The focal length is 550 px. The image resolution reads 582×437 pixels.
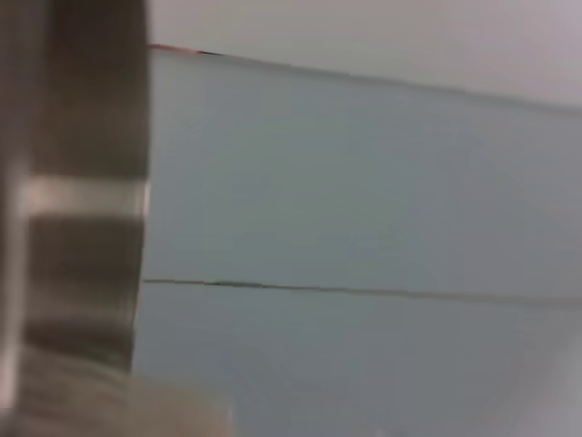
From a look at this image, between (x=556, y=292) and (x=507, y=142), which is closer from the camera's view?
(x=556, y=292)

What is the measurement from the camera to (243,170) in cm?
67.8

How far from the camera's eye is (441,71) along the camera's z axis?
0.843m

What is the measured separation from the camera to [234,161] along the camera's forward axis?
0.686 meters

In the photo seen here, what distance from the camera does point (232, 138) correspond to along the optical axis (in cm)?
71.2

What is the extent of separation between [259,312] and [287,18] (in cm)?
42.5

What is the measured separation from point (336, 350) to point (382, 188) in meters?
0.240

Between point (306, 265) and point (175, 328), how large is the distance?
0.156 metres

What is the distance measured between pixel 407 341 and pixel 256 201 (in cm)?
23.4

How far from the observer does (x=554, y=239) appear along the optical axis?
2.265ft

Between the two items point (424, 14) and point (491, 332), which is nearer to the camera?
point (491, 332)

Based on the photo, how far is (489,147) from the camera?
78.6cm

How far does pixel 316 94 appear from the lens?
31.35 inches

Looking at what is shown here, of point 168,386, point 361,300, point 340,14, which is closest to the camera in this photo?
point 168,386

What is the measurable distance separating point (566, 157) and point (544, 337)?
1.083 feet

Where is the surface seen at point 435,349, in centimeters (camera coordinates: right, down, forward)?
(13.9, 13.1, 56.0)

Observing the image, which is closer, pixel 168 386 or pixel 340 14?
pixel 168 386

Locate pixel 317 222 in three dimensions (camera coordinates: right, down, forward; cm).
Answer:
(2.4, 0.3, 64.4)

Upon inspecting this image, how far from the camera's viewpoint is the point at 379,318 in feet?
1.878

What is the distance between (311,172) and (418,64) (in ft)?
0.899

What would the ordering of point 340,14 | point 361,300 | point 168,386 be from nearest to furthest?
point 168,386
point 361,300
point 340,14

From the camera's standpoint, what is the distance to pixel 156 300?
0.544 metres

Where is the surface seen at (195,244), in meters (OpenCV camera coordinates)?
(-0.111, 0.027, 0.596)
